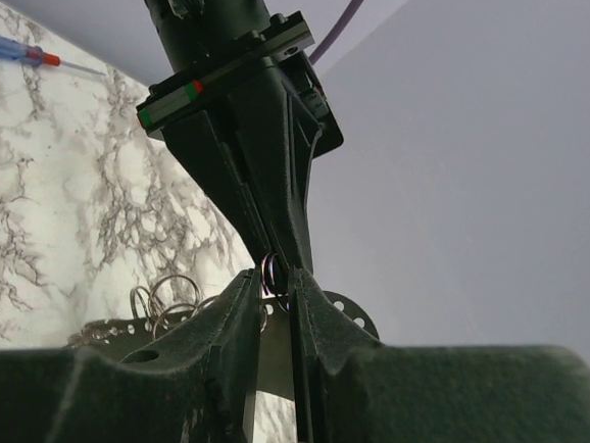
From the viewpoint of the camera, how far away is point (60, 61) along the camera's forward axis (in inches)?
20.21

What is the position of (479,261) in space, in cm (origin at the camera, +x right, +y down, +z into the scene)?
(28.2, 6.2, 61.2)

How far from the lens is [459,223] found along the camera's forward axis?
0.641 m

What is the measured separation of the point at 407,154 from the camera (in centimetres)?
72.0

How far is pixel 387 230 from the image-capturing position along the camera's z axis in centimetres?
71.2

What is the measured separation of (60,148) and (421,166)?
21.55 inches

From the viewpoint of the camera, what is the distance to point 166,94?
0.528 ft

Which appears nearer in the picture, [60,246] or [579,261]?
[60,246]

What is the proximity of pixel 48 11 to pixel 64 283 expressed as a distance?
1.478ft

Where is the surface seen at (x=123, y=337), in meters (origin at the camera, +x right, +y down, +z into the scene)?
(-0.171, 0.116, 0.393)

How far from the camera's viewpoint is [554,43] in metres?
0.612

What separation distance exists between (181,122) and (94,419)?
143 mm

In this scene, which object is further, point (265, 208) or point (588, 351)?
point (588, 351)

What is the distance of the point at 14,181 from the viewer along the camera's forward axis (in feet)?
1.274

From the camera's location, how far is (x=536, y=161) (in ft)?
1.946

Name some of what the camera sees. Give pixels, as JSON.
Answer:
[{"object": "small wire ring", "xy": [273, 269]}]

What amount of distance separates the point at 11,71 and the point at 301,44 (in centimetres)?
46.0

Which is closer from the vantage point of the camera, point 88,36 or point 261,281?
point 261,281
